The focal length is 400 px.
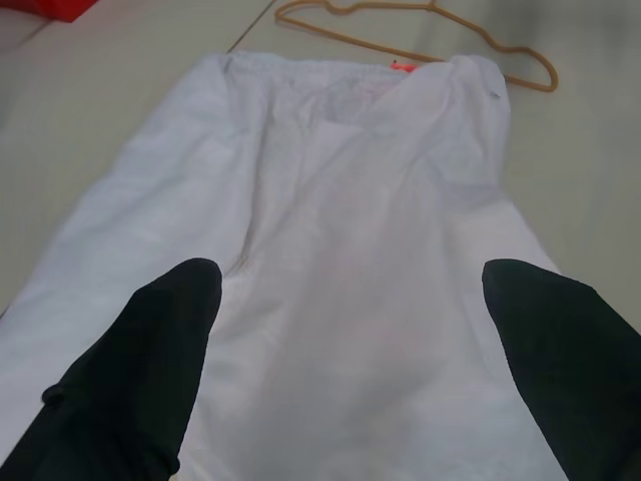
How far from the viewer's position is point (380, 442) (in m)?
0.19

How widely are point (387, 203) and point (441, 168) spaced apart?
0.05m

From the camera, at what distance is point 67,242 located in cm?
25.9

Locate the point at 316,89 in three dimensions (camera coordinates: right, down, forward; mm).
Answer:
(-3, -126, 325)

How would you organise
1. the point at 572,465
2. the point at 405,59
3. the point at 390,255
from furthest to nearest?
the point at 405,59 → the point at 390,255 → the point at 572,465

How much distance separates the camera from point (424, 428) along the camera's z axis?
7.54 inches

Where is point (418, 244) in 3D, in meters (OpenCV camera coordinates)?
(0.060, 0.001, 0.242)

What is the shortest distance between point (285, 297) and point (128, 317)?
158mm

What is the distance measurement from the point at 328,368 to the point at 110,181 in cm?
20.4

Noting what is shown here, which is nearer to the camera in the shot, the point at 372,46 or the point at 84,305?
the point at 84,305

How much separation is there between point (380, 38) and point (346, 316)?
0.30 m

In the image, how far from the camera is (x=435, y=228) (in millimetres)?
248

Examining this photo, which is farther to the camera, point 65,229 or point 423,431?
point 65,229

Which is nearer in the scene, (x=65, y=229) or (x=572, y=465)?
(x=572, y=465)

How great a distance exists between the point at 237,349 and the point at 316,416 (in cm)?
5.5

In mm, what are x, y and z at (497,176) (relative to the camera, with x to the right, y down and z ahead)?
(121, -45, 269)

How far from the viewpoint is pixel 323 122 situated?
304 millimetres

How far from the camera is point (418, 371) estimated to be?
20.5cm

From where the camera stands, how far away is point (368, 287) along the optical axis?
23.0cm

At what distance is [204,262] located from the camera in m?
0.10

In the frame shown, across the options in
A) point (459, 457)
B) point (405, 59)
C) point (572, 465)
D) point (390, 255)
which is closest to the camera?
point (572, 465)

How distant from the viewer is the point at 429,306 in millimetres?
222

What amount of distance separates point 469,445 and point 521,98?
10.73 inches
